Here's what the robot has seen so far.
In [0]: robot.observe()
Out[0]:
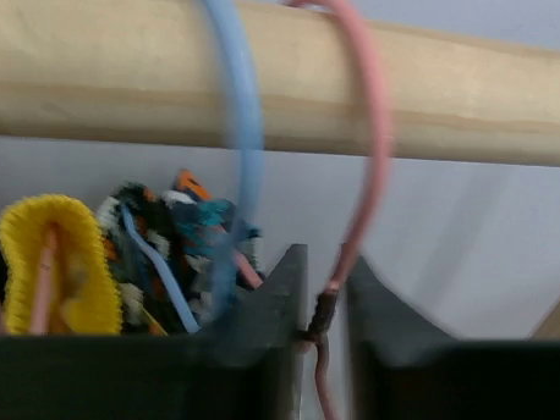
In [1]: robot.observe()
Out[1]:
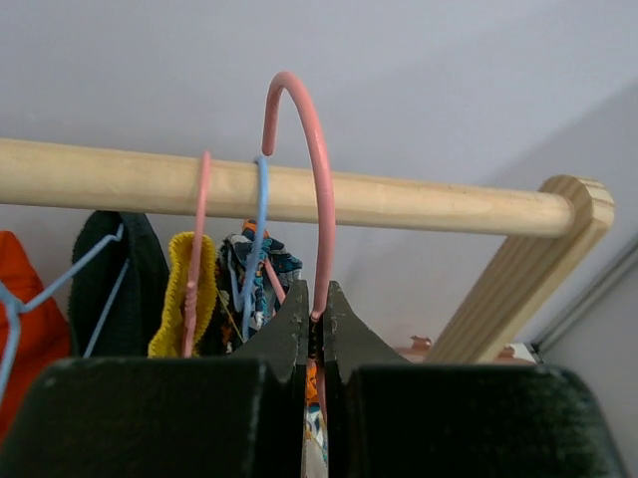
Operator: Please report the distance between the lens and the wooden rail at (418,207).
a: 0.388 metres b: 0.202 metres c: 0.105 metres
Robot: b
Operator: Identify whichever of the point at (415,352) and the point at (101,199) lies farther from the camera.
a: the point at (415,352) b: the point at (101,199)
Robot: a
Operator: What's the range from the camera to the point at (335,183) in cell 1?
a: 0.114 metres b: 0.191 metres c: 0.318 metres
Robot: b
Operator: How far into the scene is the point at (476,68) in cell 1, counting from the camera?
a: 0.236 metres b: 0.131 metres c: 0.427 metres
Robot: c
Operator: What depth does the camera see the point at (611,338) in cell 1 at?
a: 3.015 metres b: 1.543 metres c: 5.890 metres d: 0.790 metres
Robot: d
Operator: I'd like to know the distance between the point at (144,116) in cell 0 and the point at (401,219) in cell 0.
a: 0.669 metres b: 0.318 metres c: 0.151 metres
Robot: b
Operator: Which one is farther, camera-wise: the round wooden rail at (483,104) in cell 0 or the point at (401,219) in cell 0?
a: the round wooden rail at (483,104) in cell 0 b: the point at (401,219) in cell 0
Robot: b
